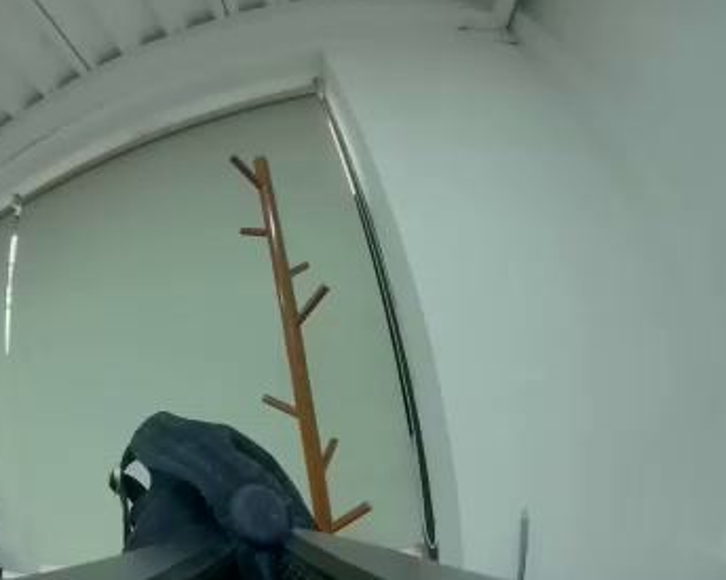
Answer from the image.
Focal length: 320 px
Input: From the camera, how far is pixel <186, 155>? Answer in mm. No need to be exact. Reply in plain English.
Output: In camera coordinates, pixel <186, 155> has a depth of 1232 millimetres.
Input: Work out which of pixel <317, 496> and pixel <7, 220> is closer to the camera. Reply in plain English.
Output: The nearer to the camera, of pixel <317, 496> and pixel <7, 220>, is pixel <317, 496>.
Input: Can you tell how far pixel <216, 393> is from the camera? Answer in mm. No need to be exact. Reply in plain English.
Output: Measured from the camera, pixel <216, 393> is 942 millimetres away.
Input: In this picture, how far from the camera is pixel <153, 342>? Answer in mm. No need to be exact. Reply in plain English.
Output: Pixel <153, 342> sits 966 millimetres from the camera.
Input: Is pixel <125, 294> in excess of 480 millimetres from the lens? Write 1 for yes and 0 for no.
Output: 1
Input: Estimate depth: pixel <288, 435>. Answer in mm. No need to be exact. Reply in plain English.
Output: The picture puts pixel <288, 435> at a depth of 933 millimetres.
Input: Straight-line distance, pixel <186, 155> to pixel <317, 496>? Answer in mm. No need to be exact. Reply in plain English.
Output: The distance separating pixel <186, 155> and pixel <317, 496> is roughly 1397 millimetres.
